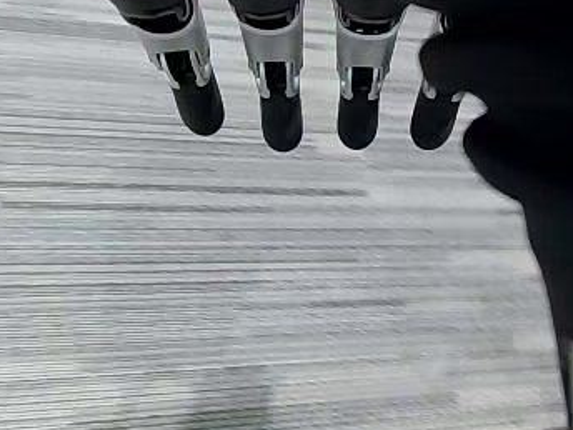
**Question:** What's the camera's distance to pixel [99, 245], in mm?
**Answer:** 619 millimetres or so.

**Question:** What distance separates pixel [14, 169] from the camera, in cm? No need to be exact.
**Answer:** Around 65 centimetres.

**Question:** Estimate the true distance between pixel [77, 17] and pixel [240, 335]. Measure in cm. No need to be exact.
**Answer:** Looks like 53 centimetres.

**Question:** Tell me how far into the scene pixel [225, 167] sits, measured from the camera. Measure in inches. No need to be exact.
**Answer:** It's roughly 27 inches from the lens.

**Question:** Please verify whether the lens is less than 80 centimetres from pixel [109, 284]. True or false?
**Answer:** true

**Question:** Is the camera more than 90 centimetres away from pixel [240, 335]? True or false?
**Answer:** false

